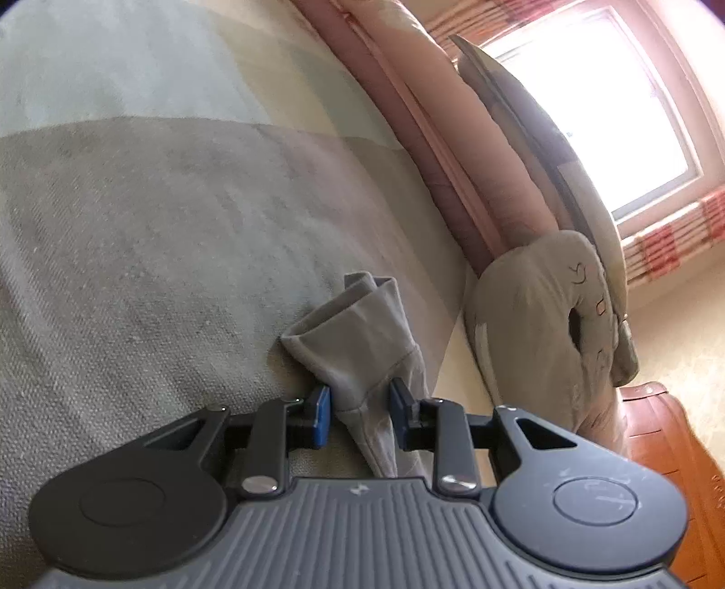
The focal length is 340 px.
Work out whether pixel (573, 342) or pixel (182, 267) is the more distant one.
pixel (573, 342)
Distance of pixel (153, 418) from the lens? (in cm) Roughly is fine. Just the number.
8
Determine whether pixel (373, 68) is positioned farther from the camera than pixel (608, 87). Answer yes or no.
no
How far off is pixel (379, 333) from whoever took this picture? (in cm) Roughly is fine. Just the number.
14
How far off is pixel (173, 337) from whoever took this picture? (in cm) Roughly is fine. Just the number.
10
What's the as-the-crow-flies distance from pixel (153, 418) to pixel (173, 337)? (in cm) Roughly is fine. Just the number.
3
